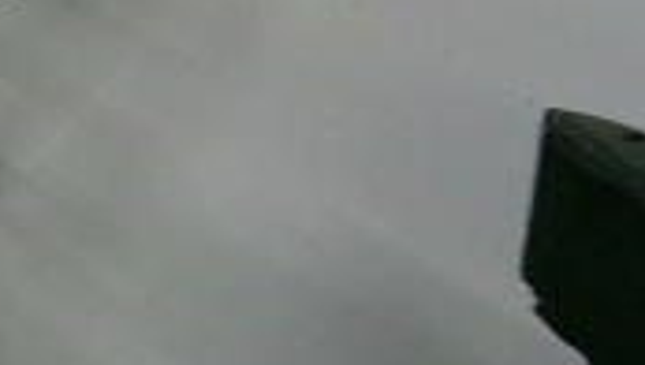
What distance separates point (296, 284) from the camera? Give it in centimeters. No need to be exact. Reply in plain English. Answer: Point (296, 284) lies at roughly 13 cm from the camera.
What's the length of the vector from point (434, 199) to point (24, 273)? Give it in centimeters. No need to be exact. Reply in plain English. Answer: The segment joining point (434, 199) and point (24, 273) has a length of 7 cm.
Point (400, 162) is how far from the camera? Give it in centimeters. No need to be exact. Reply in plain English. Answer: From where the picture was taken, point (400, 162) is about 14 cm away.
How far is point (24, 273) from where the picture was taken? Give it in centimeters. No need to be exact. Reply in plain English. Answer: Point (24, 273) has a depth from the camera of 13 cm.
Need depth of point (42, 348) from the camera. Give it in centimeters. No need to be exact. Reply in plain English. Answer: Relative to the camera, point (42, 348) sits at a depth of 12 cm.
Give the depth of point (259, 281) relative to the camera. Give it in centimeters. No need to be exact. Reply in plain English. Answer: The range from the camera to point (259, 281) is 13 cm.
